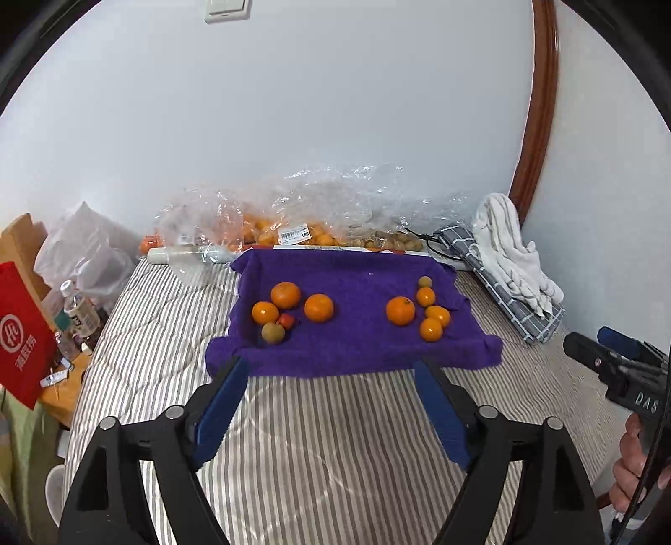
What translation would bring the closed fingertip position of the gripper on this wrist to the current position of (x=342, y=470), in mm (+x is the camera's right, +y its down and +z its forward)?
(11, 138, 75)

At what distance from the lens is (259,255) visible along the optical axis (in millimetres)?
406

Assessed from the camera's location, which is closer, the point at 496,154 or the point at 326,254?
the point at 326,254

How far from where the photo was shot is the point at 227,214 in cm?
43.1

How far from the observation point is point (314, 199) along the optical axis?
48.2 centimetres

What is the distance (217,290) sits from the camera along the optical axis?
38.1 cm

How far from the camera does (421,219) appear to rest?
0.48 meters

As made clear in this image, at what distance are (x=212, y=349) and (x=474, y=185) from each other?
0.70 meters

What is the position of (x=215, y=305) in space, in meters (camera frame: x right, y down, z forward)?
(-0.172, 0.021, 0.357)

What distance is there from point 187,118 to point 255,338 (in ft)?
1.47

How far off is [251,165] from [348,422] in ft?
1.59

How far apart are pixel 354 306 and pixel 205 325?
0.22 meters

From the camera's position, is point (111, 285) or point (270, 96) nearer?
point (270, 96)

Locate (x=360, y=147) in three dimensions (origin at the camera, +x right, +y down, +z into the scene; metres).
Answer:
(0.061, -0.301, 0.479)

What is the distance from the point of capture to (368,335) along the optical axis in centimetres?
34.3

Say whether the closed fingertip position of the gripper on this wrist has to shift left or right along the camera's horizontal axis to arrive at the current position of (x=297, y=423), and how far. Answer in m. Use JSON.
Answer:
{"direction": "left", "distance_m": 0.035}

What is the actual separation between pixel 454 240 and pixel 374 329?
0.946ft

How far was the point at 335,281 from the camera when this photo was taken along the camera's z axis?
42.1cm

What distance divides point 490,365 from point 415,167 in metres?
0.45

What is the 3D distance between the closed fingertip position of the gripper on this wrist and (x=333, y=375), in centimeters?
17.3

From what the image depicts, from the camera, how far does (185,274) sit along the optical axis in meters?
0.40

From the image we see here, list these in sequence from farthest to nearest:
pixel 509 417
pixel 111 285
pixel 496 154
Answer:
pixel 496 154 → pixel 111 285 → pixel 509 417

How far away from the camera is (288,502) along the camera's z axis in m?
0.17

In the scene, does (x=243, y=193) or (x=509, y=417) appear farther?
(x=243, y=193)

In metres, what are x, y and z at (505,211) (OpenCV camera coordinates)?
(0.359, -0.164, 0.425)

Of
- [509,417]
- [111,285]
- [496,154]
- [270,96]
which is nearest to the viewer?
[509,417]

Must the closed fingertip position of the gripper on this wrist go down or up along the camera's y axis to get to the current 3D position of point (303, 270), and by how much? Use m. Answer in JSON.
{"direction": "up", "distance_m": 0.069}
